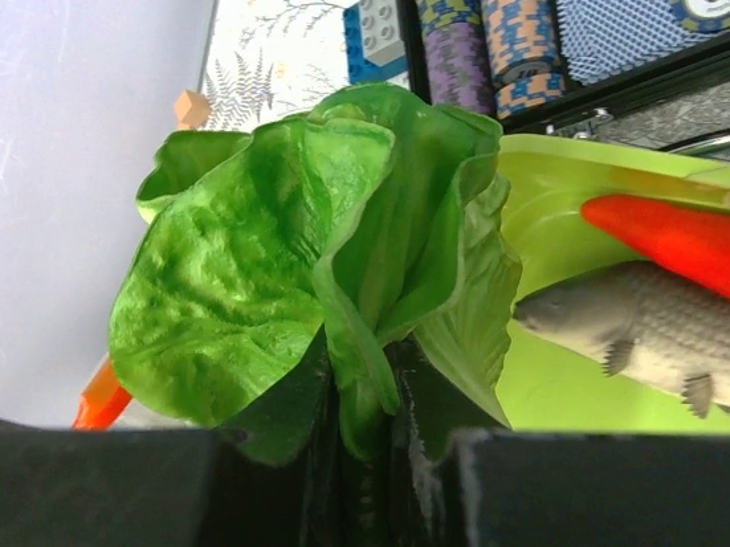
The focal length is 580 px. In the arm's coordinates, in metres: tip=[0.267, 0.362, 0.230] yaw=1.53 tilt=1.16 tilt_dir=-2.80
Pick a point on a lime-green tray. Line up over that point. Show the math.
Lime-green tray: at (557, 395)
Going straight down, the gripper lands at: (366, 329)
Error right in the image: about -0.044 m (as if seen from straight overhead; perspective puts the point's pixel right of the landing spot)
Error up in the image: about -0.035 m
Image right, in the arm's axes = (cos(yaw), sin(yaw)) = (cos(1.53), sin(1.53)) = (0.041, 0.999)
Image up, in the arm's axes = (-sin(yaw), cos(yaw)) = (-0.999, 0.041)
Move = error right * image right + error up * image up = -0.044 * (0.041, 0.999) + (-0.035) * (-0.999, 0.041) = (0.033, -0.045) m
Goal = tip + move = (0.267, 0.362) + (0.033, -0.045) = (0.300, 0.317) m
Length of the move = sqrt(0.033^2 + (-0.045)^2) = 0.056 m
Lined up before the move (within 0.02 m)? 0.056 >= 0.02, so no
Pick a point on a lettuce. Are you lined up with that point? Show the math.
Lettuce: at (374, 269)
Going straight down, the gripper lands at: (366, 329)
Error right in the image: about 0.030 m
Error up in the image: about 0.010 m
Image right, in the arm's axes = (cos(yaw), sin(yaw)) = (cos(1.53), sin(1.53)) = (0.041, 0.999)
Image up, in the arm's axes = (-sin(yaw), cos(yaw)) = (-0.999, 0.041)
Move = error right * image right + error up * image up = 0.030 * (0.041, 0.999) + 0.010 * (-0.999, 0.041) = (-0.009, 0.030) m
Goal = tip + move = (0.267, 0.362) + (-0.009, 0.030) = (0.258, 0.392) m
Length of the move = sqrt((-0.009)^2 + 0.030^2) = 0.031 m
Lined up (within 0.02 m)? 0.031 >= 0.02, so no
